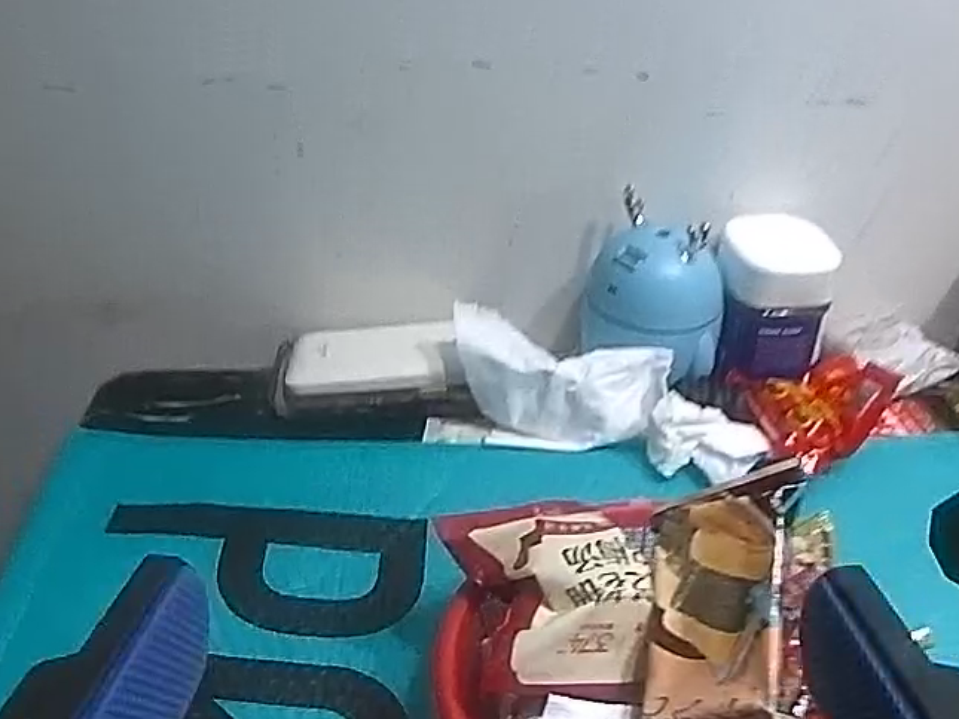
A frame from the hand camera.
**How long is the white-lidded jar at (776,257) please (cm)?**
10.1 centimeters.

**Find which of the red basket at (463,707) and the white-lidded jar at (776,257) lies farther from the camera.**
The white-lidded jar.

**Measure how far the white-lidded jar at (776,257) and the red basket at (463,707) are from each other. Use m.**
0.330 meters.

